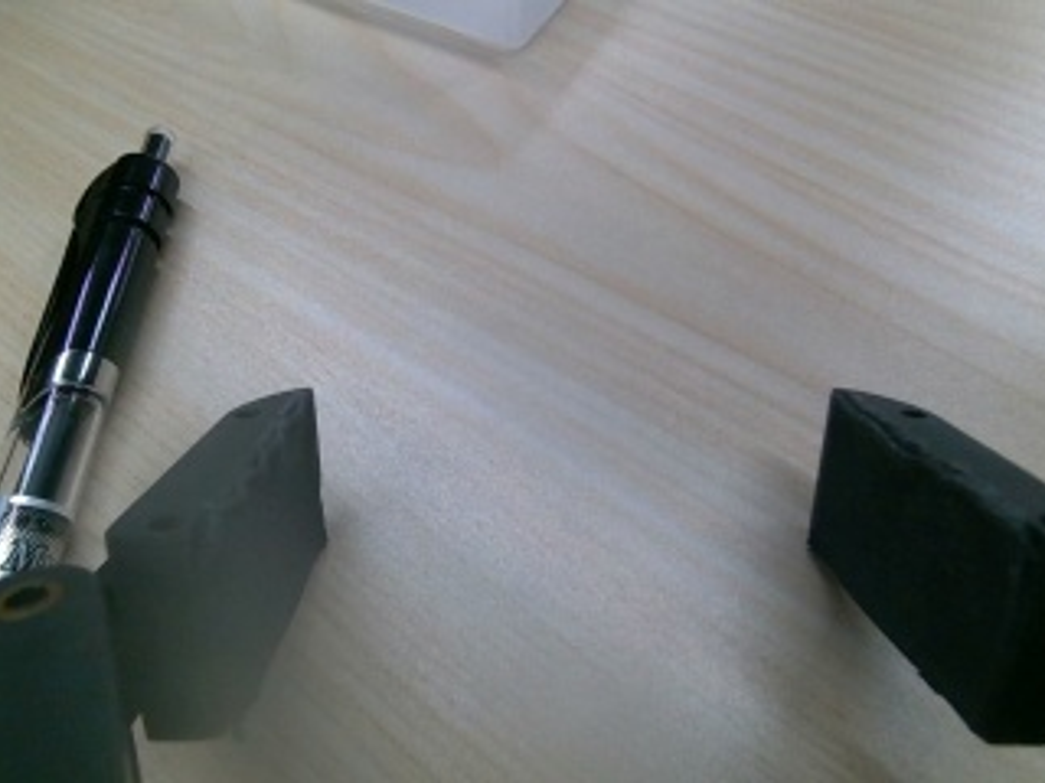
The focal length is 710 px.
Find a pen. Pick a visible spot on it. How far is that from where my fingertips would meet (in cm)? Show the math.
Where the fingertips would meet: pixel (561, 432), depth ≈ 11.2 cm
Pen: pixel (86, 334), depth ≈ 11.2 cm
Ahead = object depth − fingertip depth = 11.2 − 11.2 = 0.0 cm
Right of the fingertips ≈ -7.5 cm
Down from the fingertips ≈ -1.6 cm
Total distance = √(ahead² + right² + down²) = √(0.0² + (-7.5)² + (-1.6)²) = 7.7 cm
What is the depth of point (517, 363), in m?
0.119
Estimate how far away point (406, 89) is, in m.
0.154
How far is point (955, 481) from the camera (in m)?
0.066
